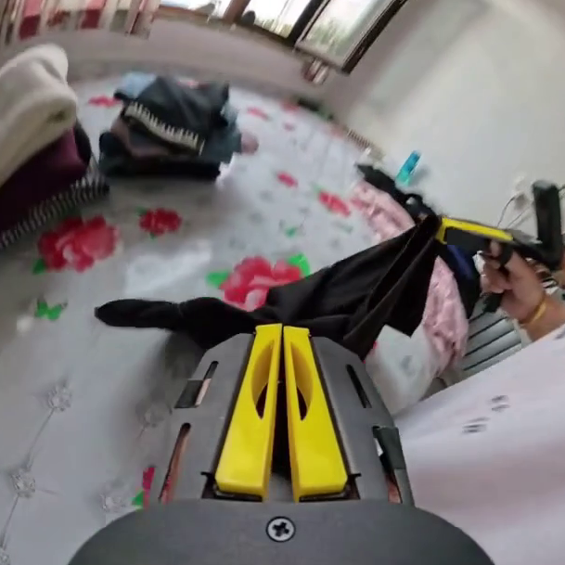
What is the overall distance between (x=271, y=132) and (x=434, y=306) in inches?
36.81

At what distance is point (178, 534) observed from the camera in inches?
1.39

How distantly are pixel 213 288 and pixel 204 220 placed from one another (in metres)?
0.169

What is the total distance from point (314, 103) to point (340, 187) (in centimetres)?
140.8

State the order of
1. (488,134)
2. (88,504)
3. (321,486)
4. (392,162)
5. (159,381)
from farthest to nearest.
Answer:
(392,162)
(488,134)
(159,381)
(88,504)
(321,486)

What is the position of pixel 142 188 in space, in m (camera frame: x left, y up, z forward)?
(0.289, 0.204, 0.491)

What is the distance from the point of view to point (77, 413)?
0.718ft

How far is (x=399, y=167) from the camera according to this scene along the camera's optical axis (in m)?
1.723

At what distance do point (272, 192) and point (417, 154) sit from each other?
1.384m

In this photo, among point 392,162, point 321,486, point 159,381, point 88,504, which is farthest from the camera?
point 392,162

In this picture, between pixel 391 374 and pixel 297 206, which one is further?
pixel 297 206

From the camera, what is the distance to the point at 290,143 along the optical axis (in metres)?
1.053

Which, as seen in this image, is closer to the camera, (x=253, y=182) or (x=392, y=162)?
(x=253, y=182)

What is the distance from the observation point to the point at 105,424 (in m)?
0.227

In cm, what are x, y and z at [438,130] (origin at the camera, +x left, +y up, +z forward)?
(-103.6, 108.3, 145.7)

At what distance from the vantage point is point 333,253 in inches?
25.14

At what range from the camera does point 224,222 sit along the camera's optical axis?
0.530 meters

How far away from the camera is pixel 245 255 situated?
0.495 metres

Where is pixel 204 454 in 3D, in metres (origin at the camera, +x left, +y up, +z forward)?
(0.022, -0.047, 0.060)

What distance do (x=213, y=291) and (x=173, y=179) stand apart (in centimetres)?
31.9

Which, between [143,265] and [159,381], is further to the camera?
[143,265]

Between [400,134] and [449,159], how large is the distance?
1.286 ft

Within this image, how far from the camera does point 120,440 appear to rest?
224 mm
